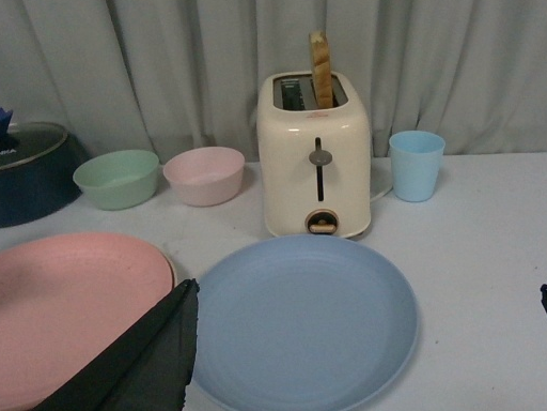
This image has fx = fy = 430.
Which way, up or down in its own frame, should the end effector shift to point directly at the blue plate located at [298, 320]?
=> Down.
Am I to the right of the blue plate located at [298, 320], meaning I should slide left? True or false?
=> True.
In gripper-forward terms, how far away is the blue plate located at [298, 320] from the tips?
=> 22.6 centimeters.
